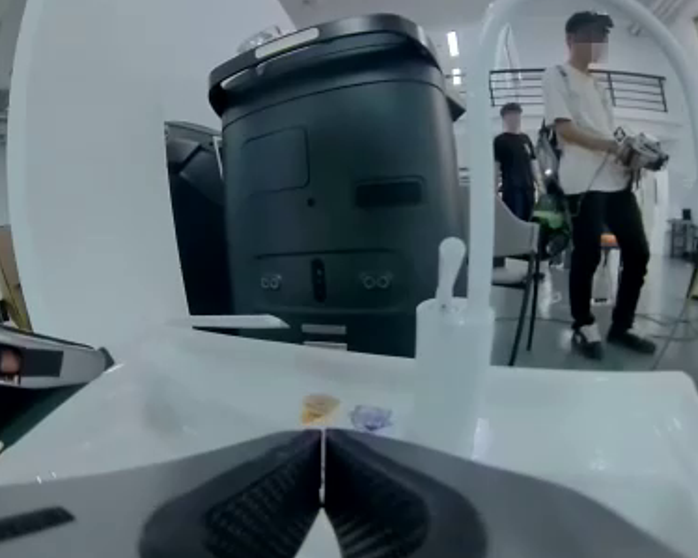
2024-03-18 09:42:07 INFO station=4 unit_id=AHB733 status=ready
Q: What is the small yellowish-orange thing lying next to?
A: It is lying next to a small pale purple thing on the white surface.
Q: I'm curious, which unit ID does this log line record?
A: AHB733
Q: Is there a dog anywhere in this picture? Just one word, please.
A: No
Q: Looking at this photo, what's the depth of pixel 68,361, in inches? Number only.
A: 5.5
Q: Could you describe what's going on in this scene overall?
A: A dark gripper reaches over a glossy white basin-like surface with a white faucet and two small colored objects on it. A large dark machine or container stands behind it. In the background on the right, two people in dark caps stand in a bright indoor space, and one of them is holding some equipment.
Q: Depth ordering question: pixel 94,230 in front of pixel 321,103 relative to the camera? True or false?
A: True
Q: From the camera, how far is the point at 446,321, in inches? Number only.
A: 7.3
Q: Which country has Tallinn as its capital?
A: Estonia
